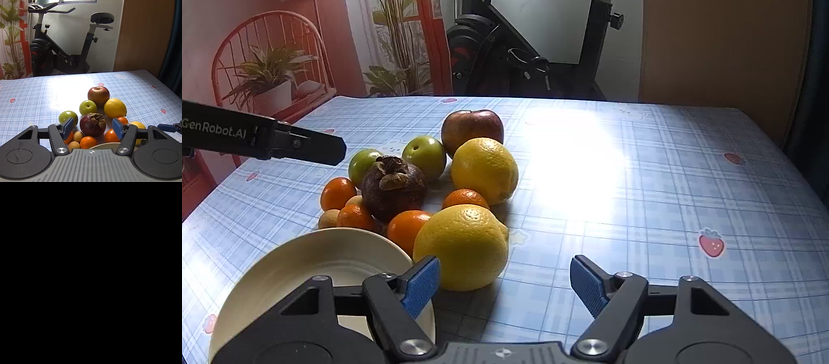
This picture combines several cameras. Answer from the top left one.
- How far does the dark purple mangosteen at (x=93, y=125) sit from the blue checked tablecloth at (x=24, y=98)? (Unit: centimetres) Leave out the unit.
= 28.0
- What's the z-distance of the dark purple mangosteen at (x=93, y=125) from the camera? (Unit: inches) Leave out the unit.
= 8.3
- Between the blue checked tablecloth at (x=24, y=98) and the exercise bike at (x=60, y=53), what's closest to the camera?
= blue checked tablecloth
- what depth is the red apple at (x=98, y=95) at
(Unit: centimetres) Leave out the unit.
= 29.3
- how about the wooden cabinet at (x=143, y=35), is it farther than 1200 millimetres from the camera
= No.
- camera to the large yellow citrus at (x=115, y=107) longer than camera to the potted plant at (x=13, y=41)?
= No.
